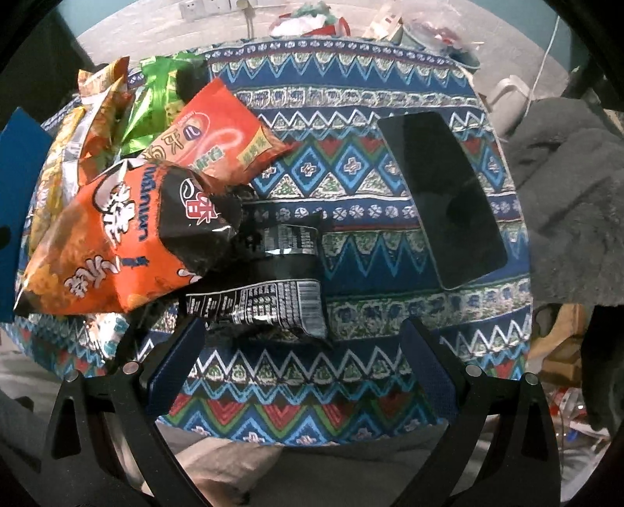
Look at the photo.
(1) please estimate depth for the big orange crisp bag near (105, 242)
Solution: roughly 10.5cm
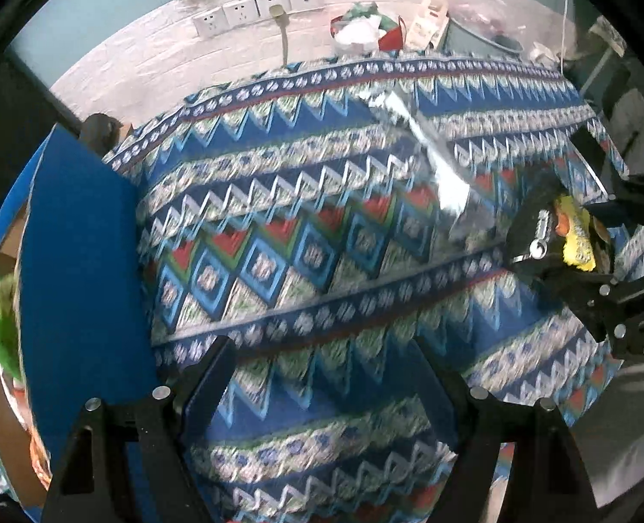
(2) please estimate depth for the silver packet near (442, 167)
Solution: roughly 17.2cm
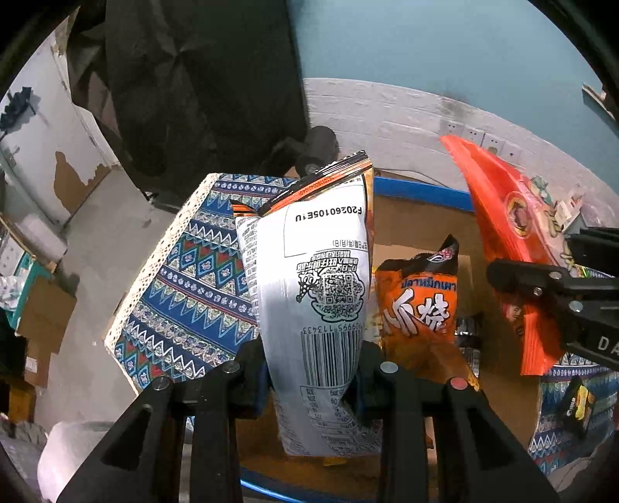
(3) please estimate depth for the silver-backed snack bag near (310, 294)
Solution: roughly 8.1cm
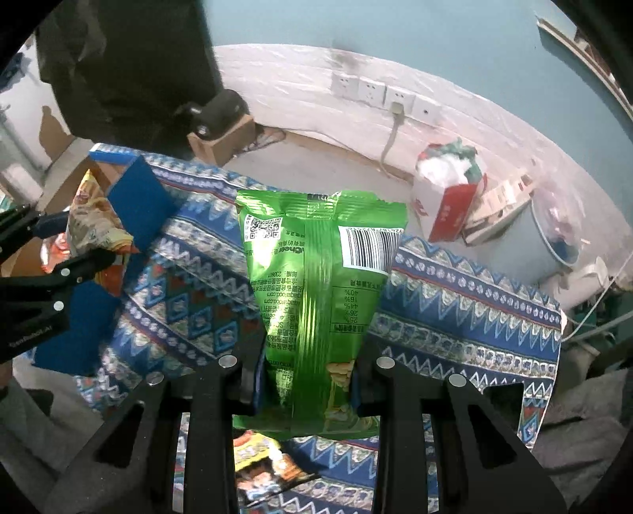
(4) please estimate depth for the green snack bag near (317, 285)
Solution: roughly 8.3cm
